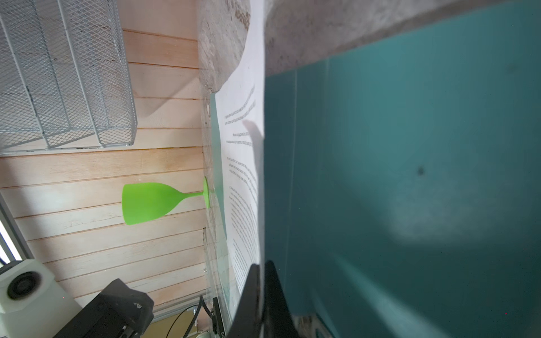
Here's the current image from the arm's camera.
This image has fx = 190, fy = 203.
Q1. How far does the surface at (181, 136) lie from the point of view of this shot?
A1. The surface at (181, 136) lies at roughly 50.5cm from the camera.

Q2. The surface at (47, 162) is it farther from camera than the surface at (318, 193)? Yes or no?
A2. yes

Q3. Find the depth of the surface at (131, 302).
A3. The camera sees the surface at (131, 302) at a depth of 19.8cm.

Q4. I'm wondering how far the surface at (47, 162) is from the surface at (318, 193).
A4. The straight-line distance between the surface at (318, 193) and the surface at (47, 162) is 59.7cm.

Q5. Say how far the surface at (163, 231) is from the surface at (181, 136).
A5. The distance from the surface at (163, 231) to the surface at (181, 136) is 29.7cm.

